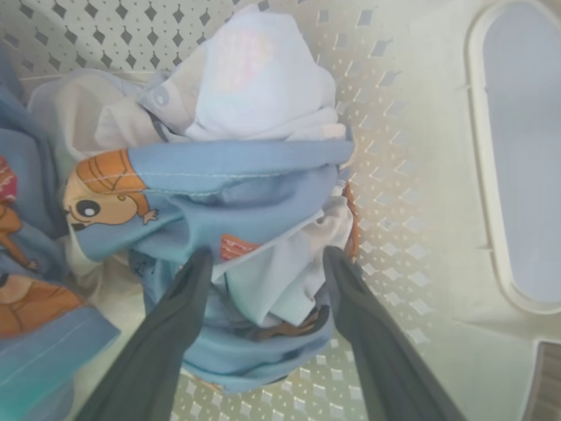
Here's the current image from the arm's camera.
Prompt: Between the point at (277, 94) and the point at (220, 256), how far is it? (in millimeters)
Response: 55 millimetres

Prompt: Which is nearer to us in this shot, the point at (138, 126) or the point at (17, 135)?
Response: the point at (17, 135)

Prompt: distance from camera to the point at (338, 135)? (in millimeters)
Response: 100 millimetres

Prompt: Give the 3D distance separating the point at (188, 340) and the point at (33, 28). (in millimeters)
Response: 139 millimetres

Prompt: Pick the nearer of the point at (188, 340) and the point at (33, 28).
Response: the point at (188, 340)

